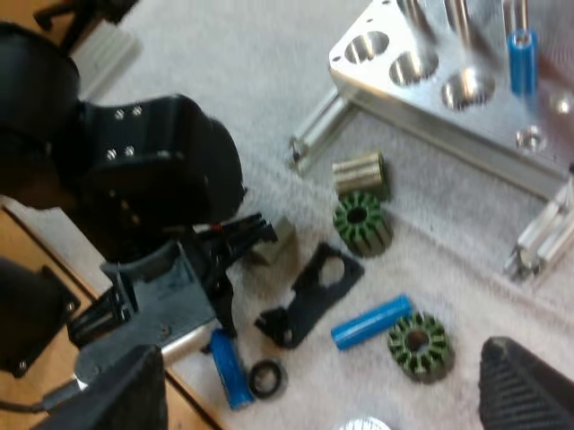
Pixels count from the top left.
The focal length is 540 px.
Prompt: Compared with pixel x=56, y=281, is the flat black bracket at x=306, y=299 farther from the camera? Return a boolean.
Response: false

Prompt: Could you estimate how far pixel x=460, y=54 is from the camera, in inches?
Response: Somewhere near 17.2 inches.

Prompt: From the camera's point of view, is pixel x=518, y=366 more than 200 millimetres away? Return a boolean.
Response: false

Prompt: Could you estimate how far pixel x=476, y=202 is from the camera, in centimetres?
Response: 43.1 centimetres.

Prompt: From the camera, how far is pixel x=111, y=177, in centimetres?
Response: The camera is 28.4 centimetres from pixel x=111, y=177.

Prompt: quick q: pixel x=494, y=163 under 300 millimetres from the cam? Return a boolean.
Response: false

